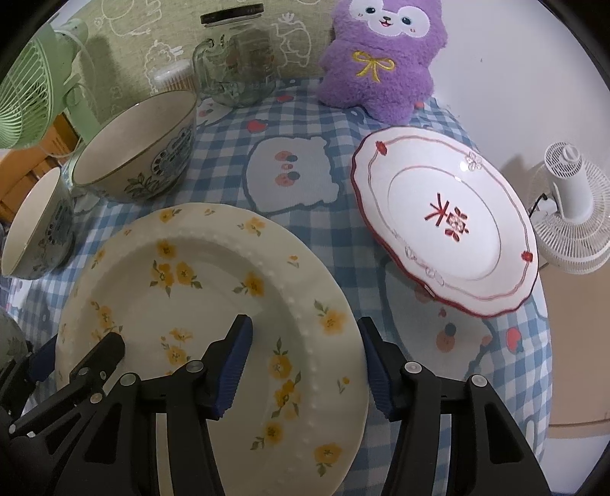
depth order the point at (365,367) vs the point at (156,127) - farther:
The point at (156,127)
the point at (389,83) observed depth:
0.182 m
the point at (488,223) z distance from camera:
0.162 m
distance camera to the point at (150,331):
0.126 m
